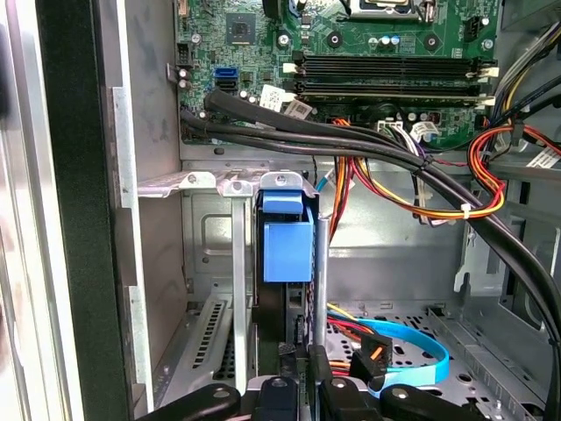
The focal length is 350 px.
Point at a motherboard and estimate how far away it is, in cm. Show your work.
Pixel: (359, 60)
Opposite edges: (179, 74), (496, 74)
Size in pixels = 496 − 179 = 317 px
Physical size ≈ 23.5 cm
Depth = focal length × physical size ÷ size in pixels = 350 × 23.5 ÷ 317 = 25.9 cm
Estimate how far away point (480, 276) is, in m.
0.258
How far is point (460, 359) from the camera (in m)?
0.249
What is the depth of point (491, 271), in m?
0.257
